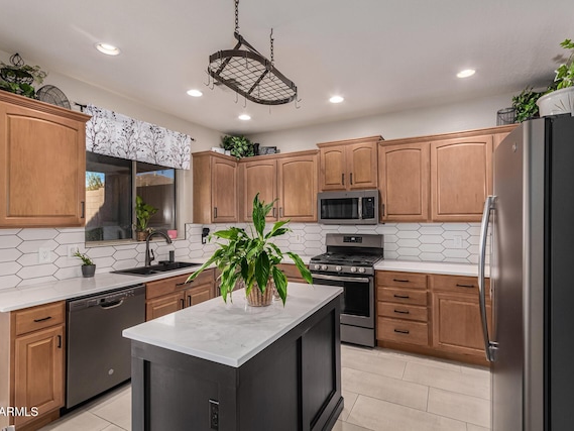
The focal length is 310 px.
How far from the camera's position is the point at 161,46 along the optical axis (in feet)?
7.85

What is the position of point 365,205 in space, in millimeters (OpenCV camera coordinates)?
(942, -120, 3699)

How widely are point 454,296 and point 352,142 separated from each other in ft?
6.69

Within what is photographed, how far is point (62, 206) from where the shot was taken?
2502mm

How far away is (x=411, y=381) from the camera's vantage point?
276cm

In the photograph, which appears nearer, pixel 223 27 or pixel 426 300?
pixel 223 27

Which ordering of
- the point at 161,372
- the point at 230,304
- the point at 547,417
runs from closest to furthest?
the point at 547,417, the point at 161,372, the point at 230,304

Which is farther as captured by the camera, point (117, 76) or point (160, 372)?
point (117, 76)

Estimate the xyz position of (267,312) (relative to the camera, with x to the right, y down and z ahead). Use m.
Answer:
(-0.10, 0.52, 1.67)

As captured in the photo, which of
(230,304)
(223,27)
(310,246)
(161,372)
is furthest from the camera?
(310,246)

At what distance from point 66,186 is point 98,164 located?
782 mm

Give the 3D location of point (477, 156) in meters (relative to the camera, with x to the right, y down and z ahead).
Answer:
(1.98, -0.61, 3.21)

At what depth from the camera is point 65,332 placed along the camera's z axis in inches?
89.4

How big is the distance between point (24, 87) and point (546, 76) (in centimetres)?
443

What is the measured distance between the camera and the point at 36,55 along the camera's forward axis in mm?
2492

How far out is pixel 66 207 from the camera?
2528 mm

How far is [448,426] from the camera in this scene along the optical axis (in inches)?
85.2

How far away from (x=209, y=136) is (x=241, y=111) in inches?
35.8

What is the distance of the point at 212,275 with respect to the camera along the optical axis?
12.3 feet

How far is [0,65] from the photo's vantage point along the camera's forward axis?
8.01ft

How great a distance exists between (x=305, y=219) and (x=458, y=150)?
1.95 m

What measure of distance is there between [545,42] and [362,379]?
10.2 ft

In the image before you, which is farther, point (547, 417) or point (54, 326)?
point (54, 326)
